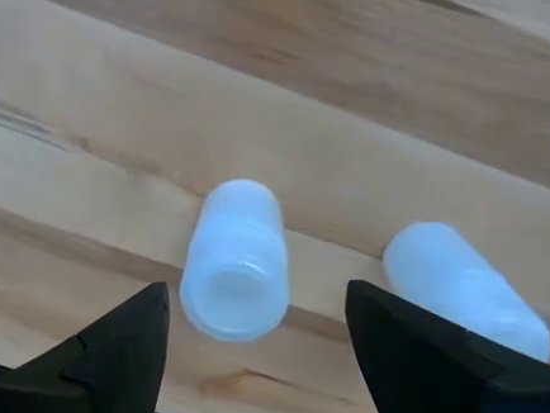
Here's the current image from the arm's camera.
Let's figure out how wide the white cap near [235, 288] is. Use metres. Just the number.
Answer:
0.030
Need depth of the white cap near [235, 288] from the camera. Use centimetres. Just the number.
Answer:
11.6
